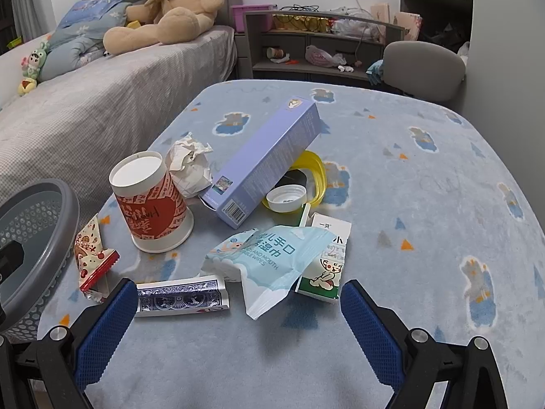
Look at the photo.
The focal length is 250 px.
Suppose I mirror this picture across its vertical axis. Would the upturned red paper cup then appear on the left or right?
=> Right
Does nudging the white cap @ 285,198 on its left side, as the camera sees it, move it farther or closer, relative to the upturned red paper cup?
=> Farther
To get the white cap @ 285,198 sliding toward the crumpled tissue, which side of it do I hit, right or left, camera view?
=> Right
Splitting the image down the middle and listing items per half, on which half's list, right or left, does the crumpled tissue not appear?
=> Right
